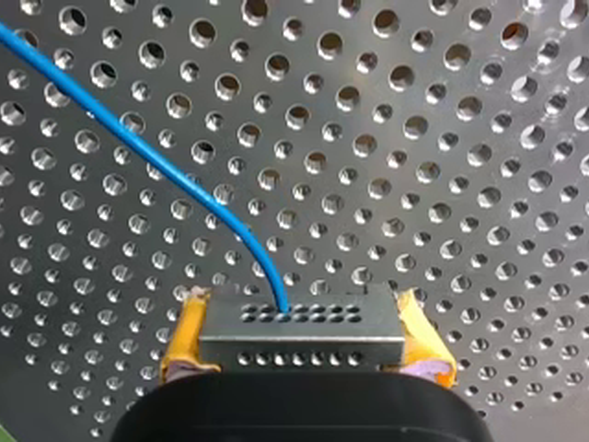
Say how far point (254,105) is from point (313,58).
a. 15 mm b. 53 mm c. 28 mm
c
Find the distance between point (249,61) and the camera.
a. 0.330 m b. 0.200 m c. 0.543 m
b
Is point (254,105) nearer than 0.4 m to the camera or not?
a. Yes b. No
a
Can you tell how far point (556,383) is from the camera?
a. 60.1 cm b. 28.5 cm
b
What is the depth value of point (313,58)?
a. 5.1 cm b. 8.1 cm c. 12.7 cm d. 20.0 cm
d
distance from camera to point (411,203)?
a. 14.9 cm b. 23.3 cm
b
